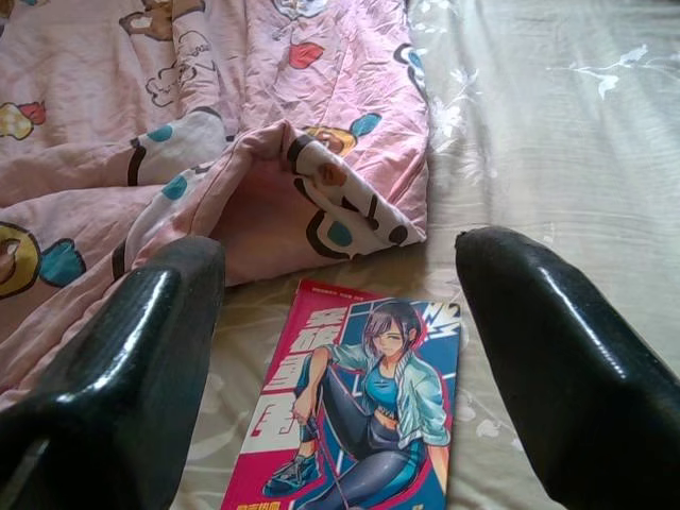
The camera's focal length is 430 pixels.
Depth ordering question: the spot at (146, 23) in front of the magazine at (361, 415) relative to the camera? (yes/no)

no

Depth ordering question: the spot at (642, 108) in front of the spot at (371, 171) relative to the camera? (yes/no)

no

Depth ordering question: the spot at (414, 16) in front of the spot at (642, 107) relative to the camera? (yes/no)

no

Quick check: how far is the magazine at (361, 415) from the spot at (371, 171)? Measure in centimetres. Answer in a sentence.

The real-world distance between the magazine at (361, 415) and the spot at (371, 171) is approximately 24.2 cm.

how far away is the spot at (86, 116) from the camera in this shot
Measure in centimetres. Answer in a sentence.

The spot at (86, 116) is at a depth of 55.6 cm.

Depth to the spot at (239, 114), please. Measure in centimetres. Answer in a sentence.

The photo places the spot at (239, 114) at a depth of 51.4 cm.

